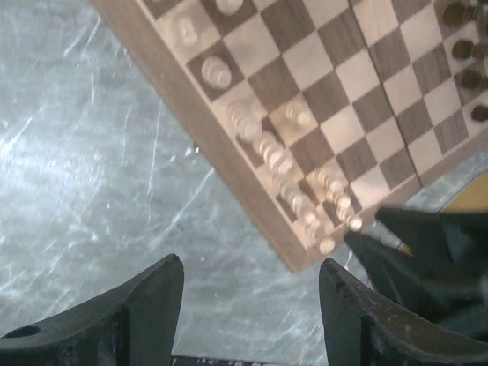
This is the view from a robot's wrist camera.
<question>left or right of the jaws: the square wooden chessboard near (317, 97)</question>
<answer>right</answer>
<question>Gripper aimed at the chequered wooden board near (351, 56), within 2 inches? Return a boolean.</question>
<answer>false</answer>
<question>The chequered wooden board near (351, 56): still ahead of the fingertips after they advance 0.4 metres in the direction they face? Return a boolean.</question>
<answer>false</answer>
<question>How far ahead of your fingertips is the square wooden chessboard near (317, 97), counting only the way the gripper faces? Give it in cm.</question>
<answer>16.9 centimetres</answer>
